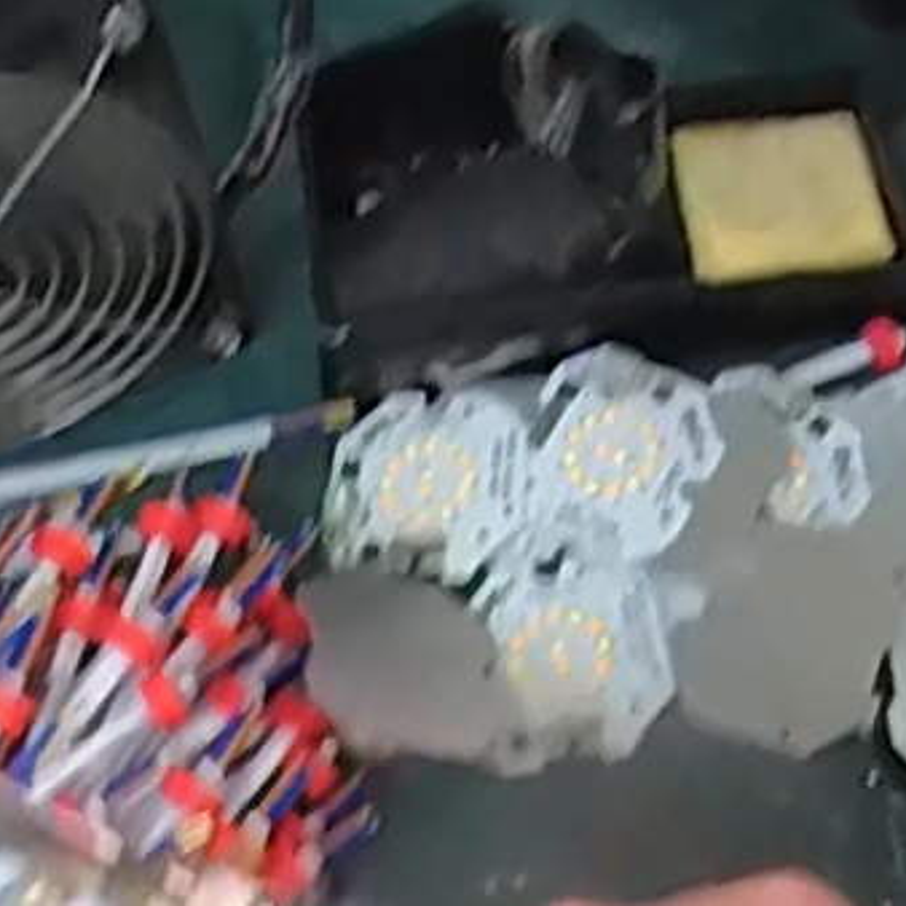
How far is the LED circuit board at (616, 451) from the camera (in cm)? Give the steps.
Opposite edges: (538, 394), (707, 480)
True span ≈ 4.4 cm
Span in the image = √((707 − 538)² + (480 − 394)²) = 190 px
Focal length ≈ 1580 px
Distance from the camera = focal length × true span / span in the image = 1580 × 4.4 / 190 = 36.6 cm
